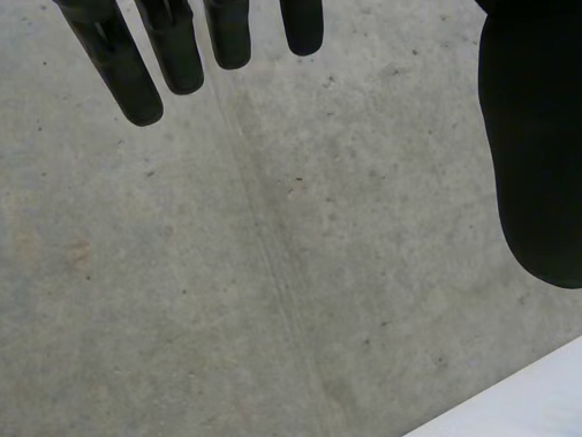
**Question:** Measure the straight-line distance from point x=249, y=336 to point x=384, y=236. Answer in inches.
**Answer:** It's about 10.5 inches.

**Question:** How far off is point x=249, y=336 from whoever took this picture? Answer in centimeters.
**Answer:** Around 65.0 centimeters.

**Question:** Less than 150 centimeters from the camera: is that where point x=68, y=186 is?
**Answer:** yep

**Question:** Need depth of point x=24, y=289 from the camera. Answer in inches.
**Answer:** About 22.8 inches from the camera.

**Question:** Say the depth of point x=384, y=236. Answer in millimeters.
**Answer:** 735 millimeters or so.

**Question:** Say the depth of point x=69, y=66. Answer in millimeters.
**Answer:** Roughly 632 millimeters from the viewpoint.

